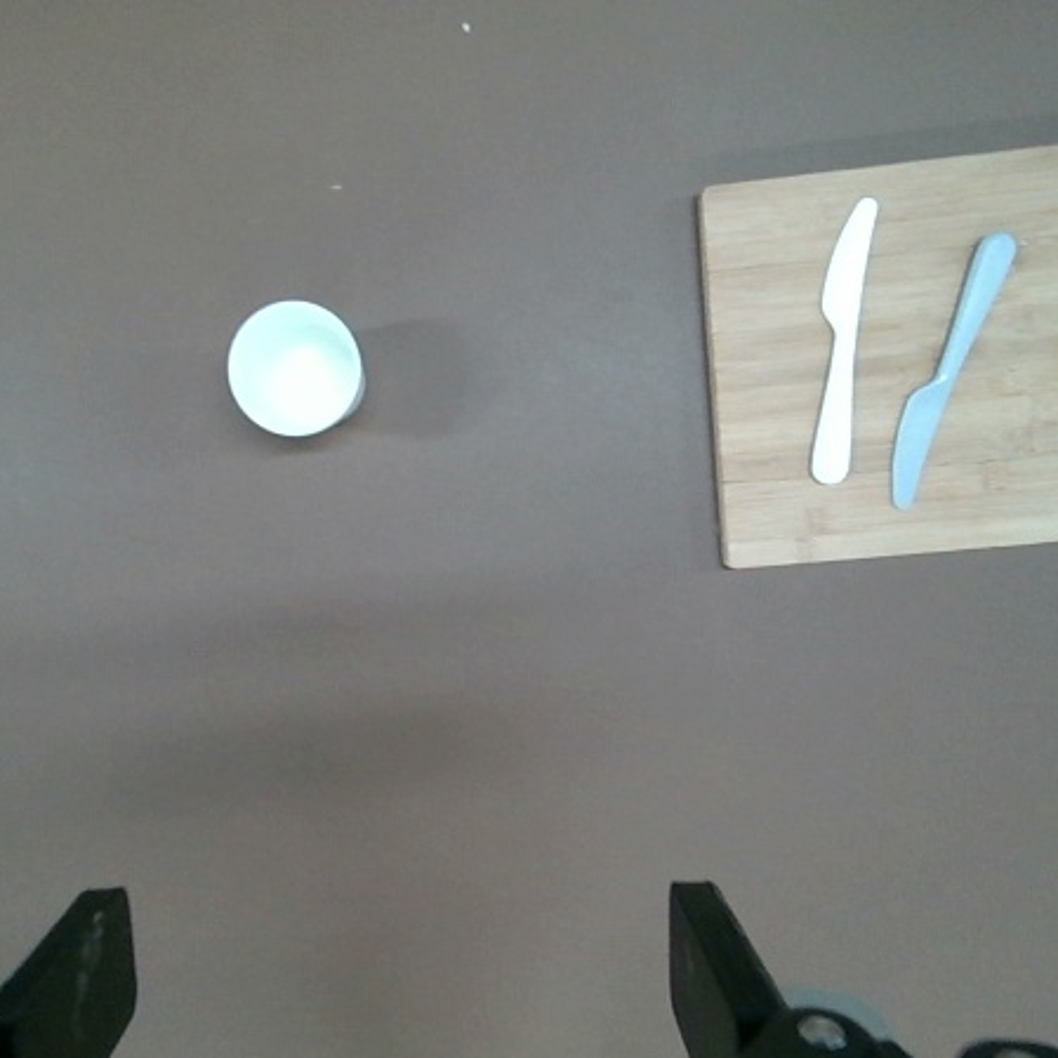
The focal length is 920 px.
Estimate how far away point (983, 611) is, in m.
0.58
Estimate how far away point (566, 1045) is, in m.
0.64
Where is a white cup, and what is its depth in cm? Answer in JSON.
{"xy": [295, 359], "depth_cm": 55.7}
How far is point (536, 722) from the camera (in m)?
0.62
